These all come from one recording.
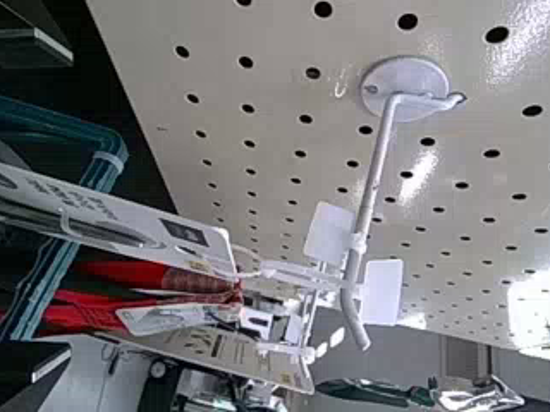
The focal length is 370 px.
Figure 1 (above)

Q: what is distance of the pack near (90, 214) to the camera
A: About 11.1 cm.
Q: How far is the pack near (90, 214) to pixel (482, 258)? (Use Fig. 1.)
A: I get 26.5 cm.
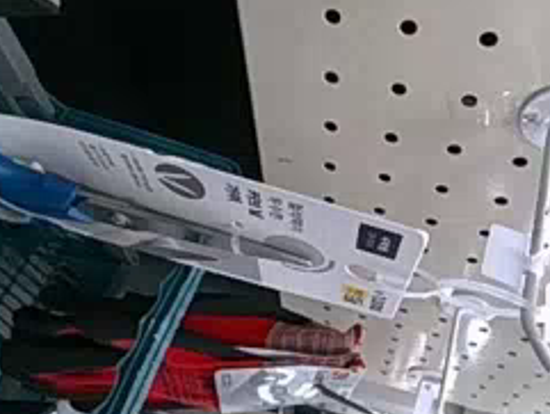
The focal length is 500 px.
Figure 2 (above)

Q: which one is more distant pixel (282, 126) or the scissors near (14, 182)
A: Pixel (282, 126), I'd say.
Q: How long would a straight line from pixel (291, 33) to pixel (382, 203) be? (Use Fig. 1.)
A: Best guess: 13.1 cm.
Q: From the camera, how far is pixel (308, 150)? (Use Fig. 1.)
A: It's 20.4 cm away.
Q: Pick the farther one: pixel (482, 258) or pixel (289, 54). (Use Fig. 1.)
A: I think pixel (482, 258).
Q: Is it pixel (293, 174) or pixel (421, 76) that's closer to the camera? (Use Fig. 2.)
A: It's pixel (421, 76).
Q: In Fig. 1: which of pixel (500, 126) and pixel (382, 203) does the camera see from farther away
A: That's pixel (382, 203).
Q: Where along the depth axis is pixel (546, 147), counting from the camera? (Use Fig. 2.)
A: Looks like 18.0 cm.
